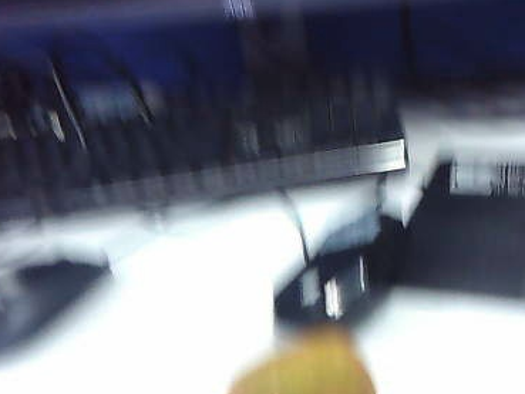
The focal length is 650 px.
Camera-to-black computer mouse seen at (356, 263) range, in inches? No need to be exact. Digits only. 14
